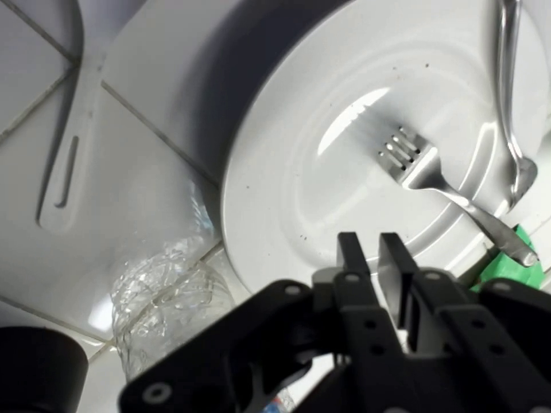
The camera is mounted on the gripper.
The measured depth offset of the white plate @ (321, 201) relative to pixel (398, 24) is 2 inches.
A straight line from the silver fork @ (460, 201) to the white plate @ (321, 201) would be 4 inches long.
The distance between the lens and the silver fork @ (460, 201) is 11 inches.
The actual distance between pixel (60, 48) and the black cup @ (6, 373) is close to 6 inches.
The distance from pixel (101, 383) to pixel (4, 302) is 3 inches.
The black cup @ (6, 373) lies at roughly 8 inches from the camera.
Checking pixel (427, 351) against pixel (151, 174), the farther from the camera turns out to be pixel (151, 174).
